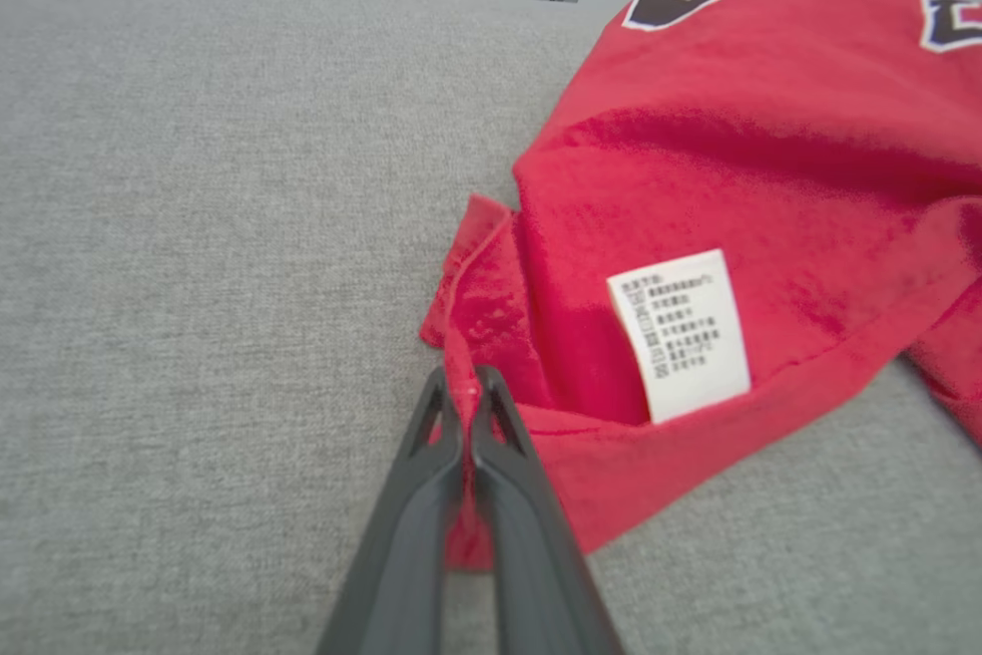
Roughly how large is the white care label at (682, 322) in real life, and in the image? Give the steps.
Actual size: about 3.4 cm
Opposite edges: (663, 262), (709, 406)
Apparent size = sqrt((709 - 663)^2 + (406 - 262)^2) = 151 px
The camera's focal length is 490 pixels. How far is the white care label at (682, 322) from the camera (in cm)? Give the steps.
Depth = focal length * actual size / apparent size = 490 * 3.4 / 151 = 11.0 cm
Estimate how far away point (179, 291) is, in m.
0.13
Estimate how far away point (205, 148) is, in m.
0.16
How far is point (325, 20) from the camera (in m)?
0.24
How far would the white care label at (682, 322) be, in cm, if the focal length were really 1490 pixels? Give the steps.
Depth = focal length * actual size / apparent size = 1490 * 3.4 / 151 = 33.5 cm
